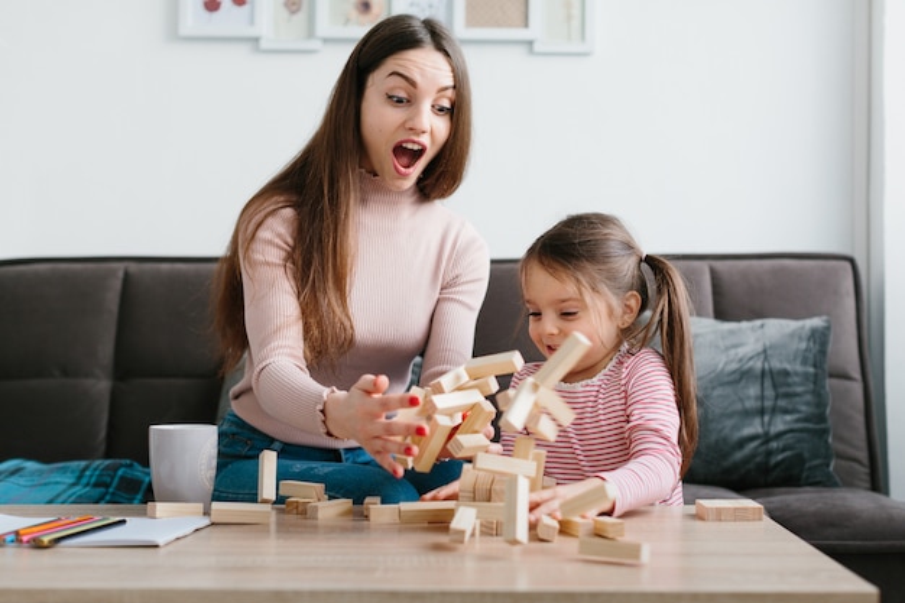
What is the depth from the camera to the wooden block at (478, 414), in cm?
134.7
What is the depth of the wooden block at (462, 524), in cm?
118.4
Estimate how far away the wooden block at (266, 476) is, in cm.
143.9
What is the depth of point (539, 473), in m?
1.32
